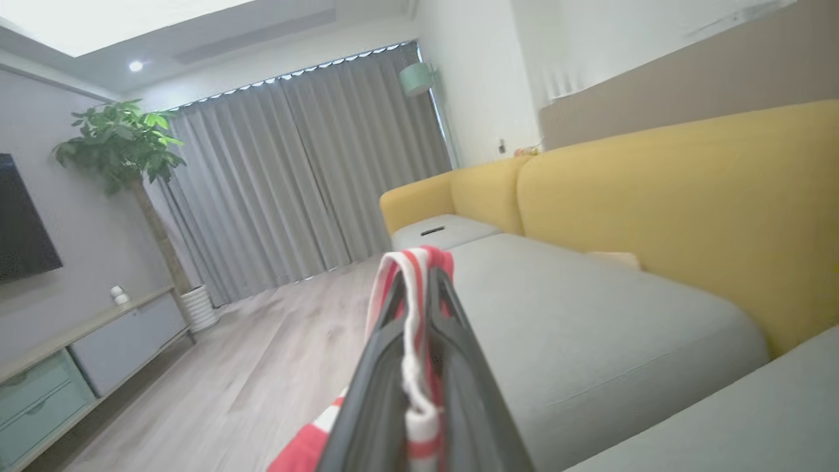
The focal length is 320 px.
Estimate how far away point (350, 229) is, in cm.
369.3
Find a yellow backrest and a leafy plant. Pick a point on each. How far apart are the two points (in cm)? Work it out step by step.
Yellow backrest: pixel (706, 195), depth: about 67.2 cm
Leafy plant: pixel (120, 146), depth: about 235.0 cm
Offset in the image plane: about 298.7 cm
Depth offset = 235.0 - 67.2 = 167.8 cm
Total distance = sqrt(offset in the image plane^2 + depth offset^2) = sqrt(298.7^2 + 167.8^2) = 342.6 cm
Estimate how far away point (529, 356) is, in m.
0.64
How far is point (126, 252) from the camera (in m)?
2.56
